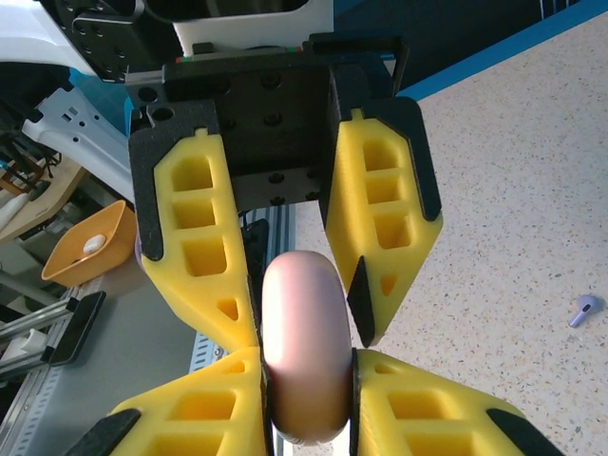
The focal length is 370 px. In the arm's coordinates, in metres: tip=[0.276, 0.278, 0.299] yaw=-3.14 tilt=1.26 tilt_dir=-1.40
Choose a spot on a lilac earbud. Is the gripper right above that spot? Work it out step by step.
Lilac earbud: at (587, 303)
Going straight down, the gripper lands at: (310, 369)
Gap right in the image: about 0.126 m
Gap up in the image: about 0.136 m
Image right, in the arm's axes = (cos(yaw), sin(yaw)) = (cos(-3.14), sin(-3.14)) = (-1.000, -0.002)
Image up, in the arm's axes = (-sin(yaw), cos(yaw)) = (0.002, -1.000)
Move = gap right * image right + gap up * image up = 0.126 * (-1.000, -0.002) + 0.136 * (0.002, -1.000) = (-0.126, -0.136) m
New position = tip + move = (0.276, 0.278) + (-0.126, -0.136) = (0.150, 0.142) m
Length of the move = sqrt((-0.126)^2 + (-0.136)^2) = 0.185 m
Lined up (within 0.02 m)? 0.185 >= 0.02, so no
